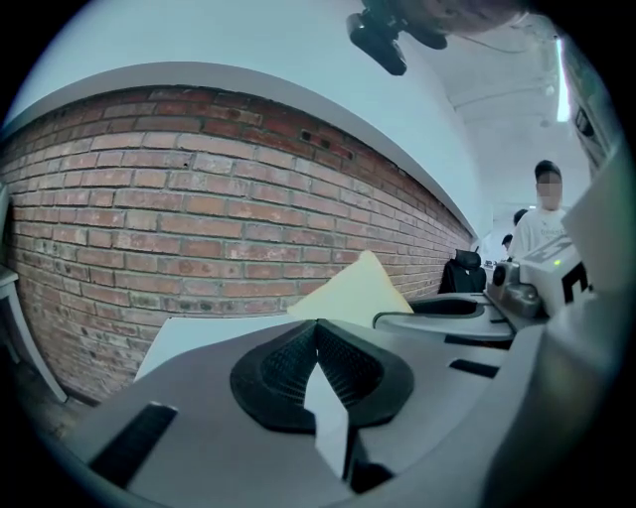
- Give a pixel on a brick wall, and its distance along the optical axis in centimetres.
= (200, 219), 33.0 cm
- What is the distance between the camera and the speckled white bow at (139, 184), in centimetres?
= Not visible.
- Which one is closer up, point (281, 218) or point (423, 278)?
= point (281, 218)
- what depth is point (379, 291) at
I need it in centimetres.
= 12.6
